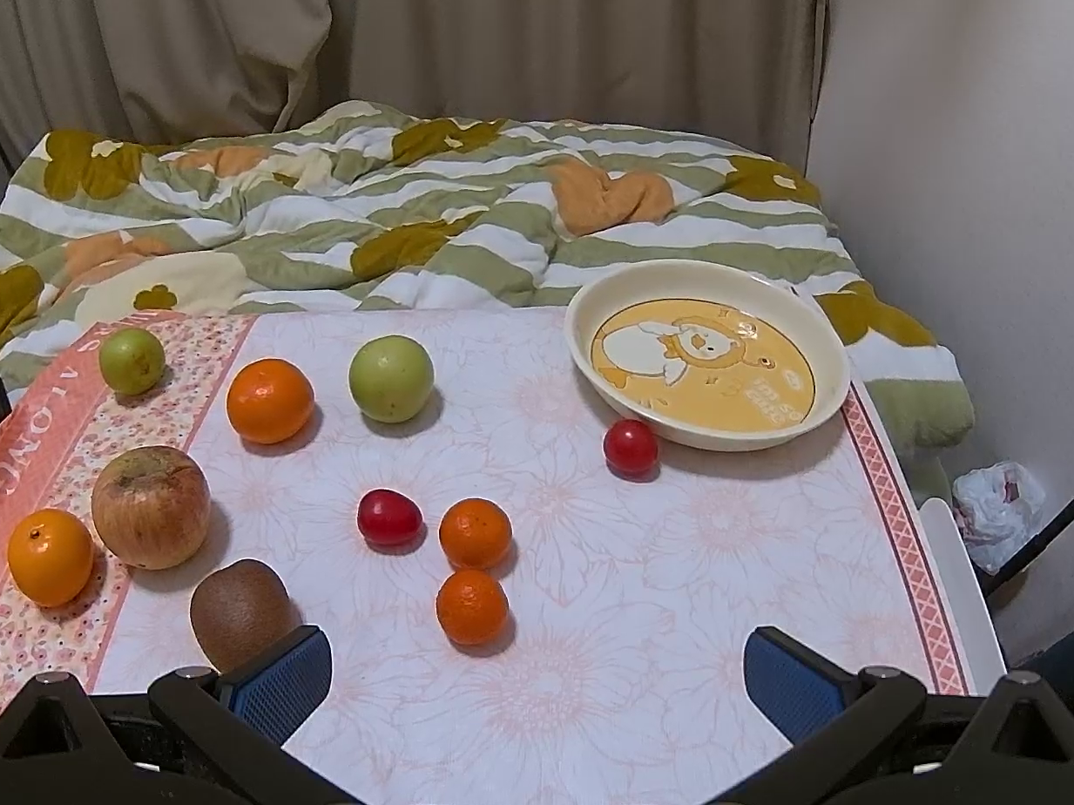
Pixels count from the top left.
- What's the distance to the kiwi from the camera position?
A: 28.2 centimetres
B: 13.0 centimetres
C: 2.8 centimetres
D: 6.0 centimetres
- A
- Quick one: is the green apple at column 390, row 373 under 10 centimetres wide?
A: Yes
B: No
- A
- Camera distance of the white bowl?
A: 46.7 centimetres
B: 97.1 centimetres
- A
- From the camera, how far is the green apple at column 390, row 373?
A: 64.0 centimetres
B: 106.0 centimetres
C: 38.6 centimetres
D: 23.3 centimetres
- C
